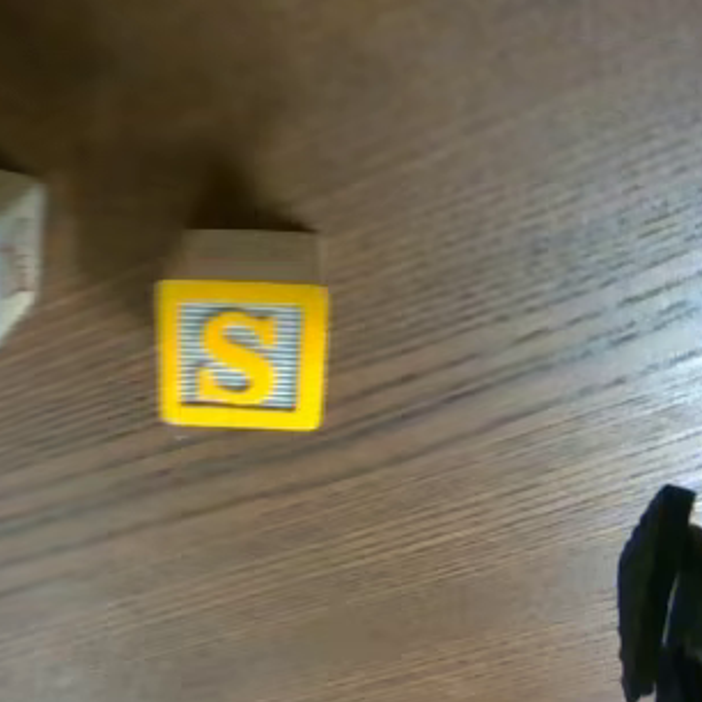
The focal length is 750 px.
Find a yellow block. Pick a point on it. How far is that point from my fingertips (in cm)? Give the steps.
Where the fingertips would meet: pixel (246, 573), depth ~ 9.5 cm
Yellow block: pixel (242, 329), depth ~ 13.9 cm
Forward = object depth - fingertip depth = 13.9 - 9.5 = 4.4 cm
Right of the fingertips ~ -0.1 cm
Down from the fingertips ~ -2.9 cm
Total distance = sqrt(forward**2 + right**2 + down**2) = sqrt(4.4**2 + (-0.1)**2 + (-2.9)**2) = 5.3 cm
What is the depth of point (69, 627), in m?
0.21
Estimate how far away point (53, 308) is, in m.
0.18
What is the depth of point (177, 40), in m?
0.15
